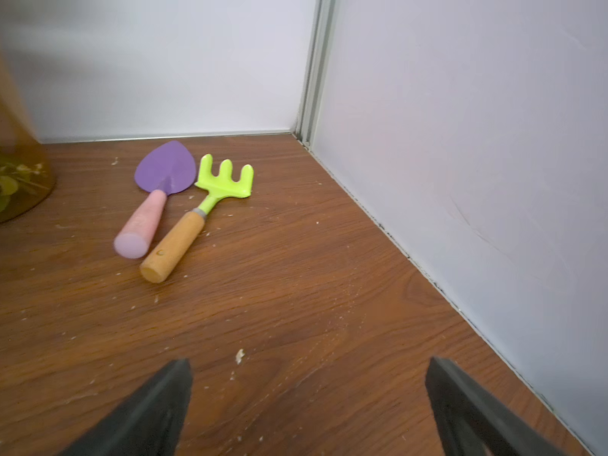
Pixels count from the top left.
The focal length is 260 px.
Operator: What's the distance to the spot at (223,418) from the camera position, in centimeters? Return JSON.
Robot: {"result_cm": 17.5}
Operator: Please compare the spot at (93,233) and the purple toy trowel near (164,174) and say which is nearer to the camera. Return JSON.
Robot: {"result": "spot at (93,233)"}
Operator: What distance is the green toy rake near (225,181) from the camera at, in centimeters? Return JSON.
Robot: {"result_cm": 35.8}
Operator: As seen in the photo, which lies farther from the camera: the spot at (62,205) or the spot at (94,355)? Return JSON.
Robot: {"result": "spot at (62,205)"}
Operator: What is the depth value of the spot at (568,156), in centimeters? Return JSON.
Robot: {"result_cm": 21.9}
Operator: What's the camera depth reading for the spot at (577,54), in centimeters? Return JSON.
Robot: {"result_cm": 20.9}
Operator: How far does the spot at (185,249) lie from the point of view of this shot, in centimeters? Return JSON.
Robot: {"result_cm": 26.6}
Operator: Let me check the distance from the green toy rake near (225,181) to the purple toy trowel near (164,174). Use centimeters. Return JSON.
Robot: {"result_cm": 8.8}
